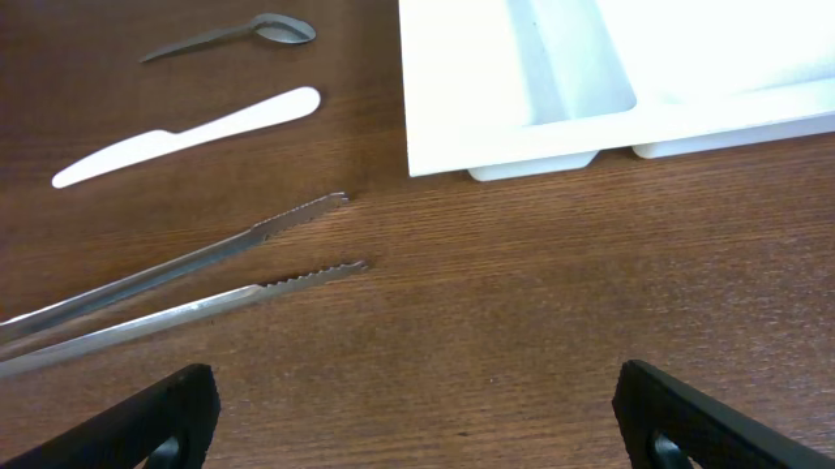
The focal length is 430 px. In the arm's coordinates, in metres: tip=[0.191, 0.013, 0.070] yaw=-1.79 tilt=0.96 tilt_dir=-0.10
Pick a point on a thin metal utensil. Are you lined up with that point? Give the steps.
Thin metal utensil: pixel (251, 293)
Going straight down, the gripper lands at: (450, 417)
Gap right in the image ≈ -0.094 m
Gap up in the image ≈ 0.056 m
Image right, in the arm's axes = (cos(yaw), sin(yaw)) = (cos(-1.79), sin(-1.79)) = (-0.217, -0.976)
Image up, in the arm's axes = (-sin(yaw), cos(yaw)) = (0.976, -0.217)
Move = gap right * image right + gap up * image up = -0.094 * (-0.217, -0.976) + 0.056 * (0.976, -0.217) = (0.075, 0.080) m
Goal = tip + move = (0.191, 0.013) + (0.075, 0.080) = (0.266, 0.093) m
Length of the move = sqrt(0.075^2 + 0.080^2) = 0.110 m
Lined up (within 0.02 m)? 0.110 >= 0.02, so no
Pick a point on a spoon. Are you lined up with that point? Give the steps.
Spoon: pixel (285, 30)
Going straight down, the gripper lands at: (450, 417)
Gap right in the image ≈ -0.106 m
Gap up in the image ≈ 0.244 m
Image right, in the arm's axes = (cos(yaw), sin(yaw)) = (cos(-1.79), sin(-1.79)) = (-0.217, -0.976)
Image up, in the arm's axes = (-sin(yaw), cos(yaw)) = (0.976, -0.217)
Move = gap right * image right + gap up * image up = -0.106 * (-0.217, -0.976) + 0.244 * (0.976, -0.217) = (0.261, 0.051) m
Goal = tip + move = (0.191, 0.013) + (0.261, 0.051) = (0.452, 0.064) m
Length of the move = sqrt(0.261^2 + 0.051^2) = 0.266 m
Lined up (within 0.02 m)? 0.266 >= 0.02, so no
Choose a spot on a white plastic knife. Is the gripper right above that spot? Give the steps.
White plastic knife: pixel (294, 104)
Going straight down, the gripper lands at: (450, 417)
Gap right in the image ≈ -0.089 m
Gap up in the image ≈ 0.175 m
Image right, in the arm's axes = (cos(yaw), sin(yaw)) = (cos(-1.79), sin(-1.79)) = (-0.217, -0.976)
Image up, in the arm's axes = (-sin(yaw), cos(yaw)) = (0.976, -0.217)
Move = gap right * image right + gap up * image up = -0.089 * (-0.217, -0.976) + 0.175 * (0.976, -0.217) = (0.190, 0.049) m
Goal = tip + move = (0.191, 0.013) + (0.190, 0.049) = (0.381, 0.062) m
Length of the move = sqrt(0.190^2 + 0.049^2) = 0.196 m
Lined up (within 0.02 m)? 0.196 >= 0.02, so no
